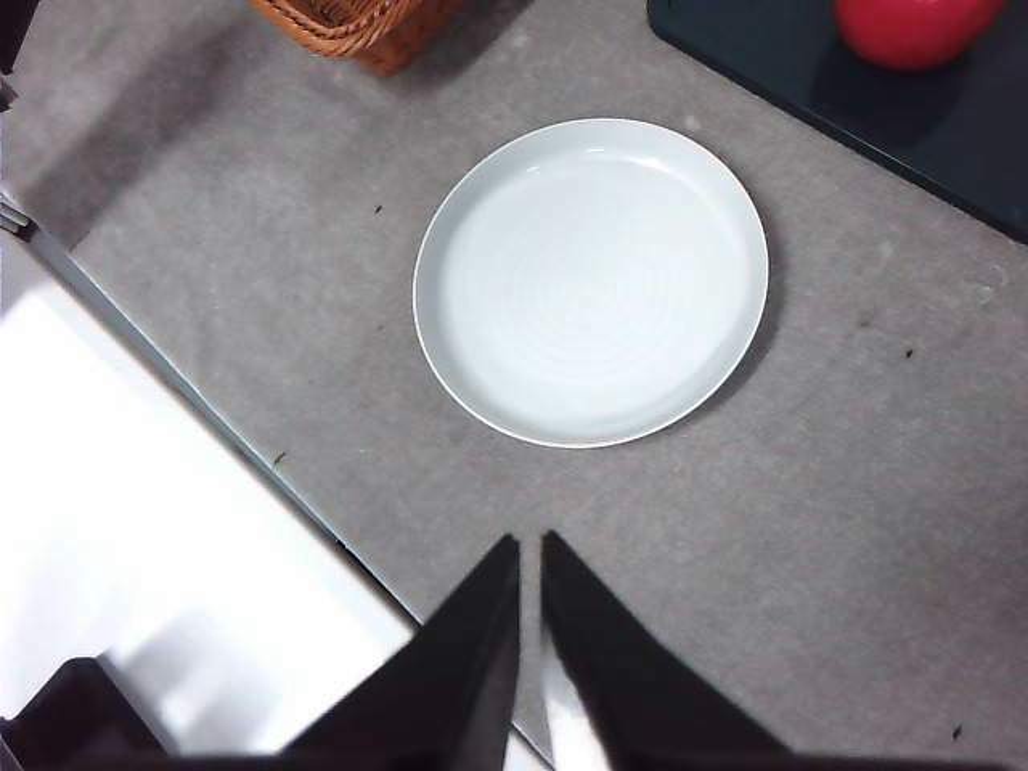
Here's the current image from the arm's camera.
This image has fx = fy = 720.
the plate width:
18.6 centimeters
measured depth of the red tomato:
35.0 centimeters
